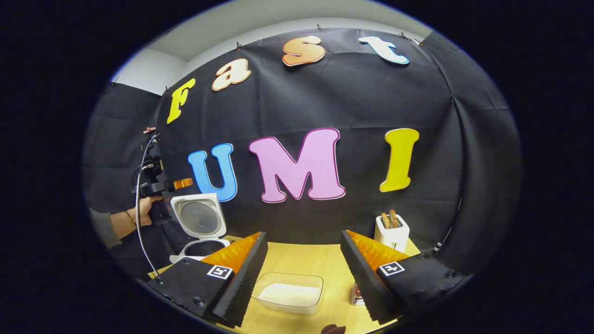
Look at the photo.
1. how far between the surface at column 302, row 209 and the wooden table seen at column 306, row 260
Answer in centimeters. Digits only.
29.3
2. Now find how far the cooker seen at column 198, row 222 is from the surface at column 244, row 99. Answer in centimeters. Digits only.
65.4
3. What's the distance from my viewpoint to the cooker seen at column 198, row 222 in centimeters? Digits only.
51.8
